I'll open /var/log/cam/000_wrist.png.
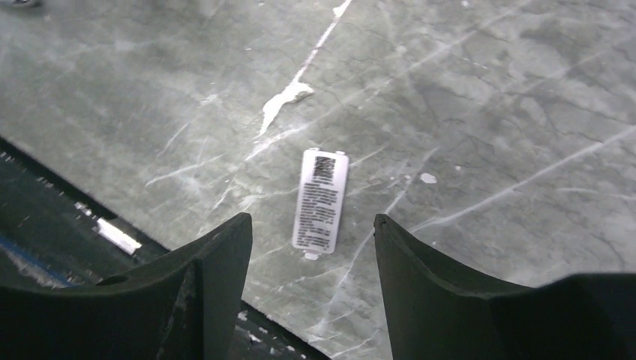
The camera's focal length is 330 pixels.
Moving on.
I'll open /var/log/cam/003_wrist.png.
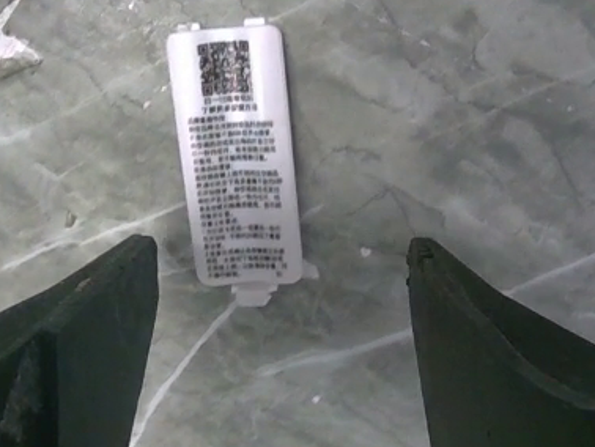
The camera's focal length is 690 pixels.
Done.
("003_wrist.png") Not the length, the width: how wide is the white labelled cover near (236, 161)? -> 25mm
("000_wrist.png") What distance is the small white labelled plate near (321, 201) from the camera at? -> 181mm
